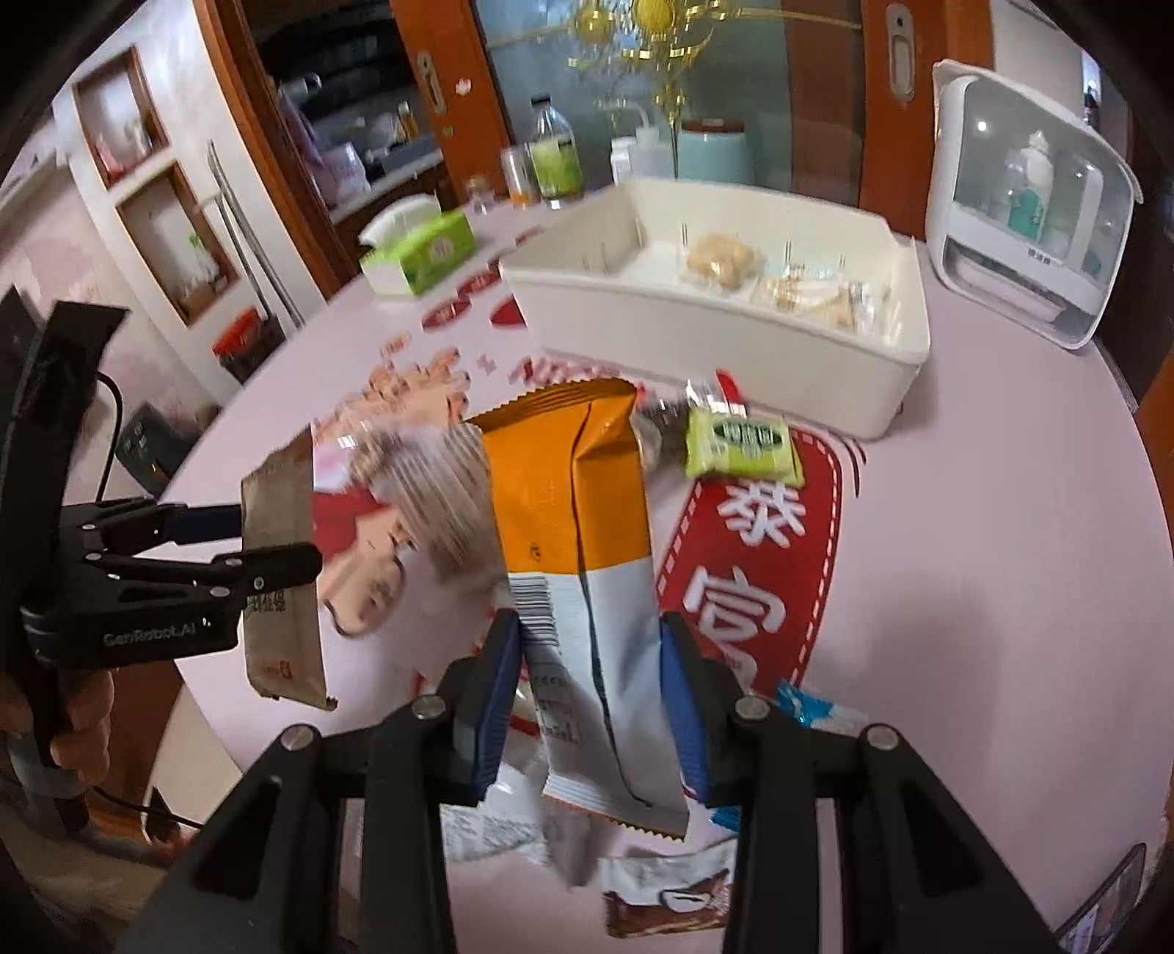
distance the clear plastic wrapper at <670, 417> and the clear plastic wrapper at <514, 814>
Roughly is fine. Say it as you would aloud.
Nine inches

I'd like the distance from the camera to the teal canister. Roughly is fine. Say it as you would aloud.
Seventeen inches

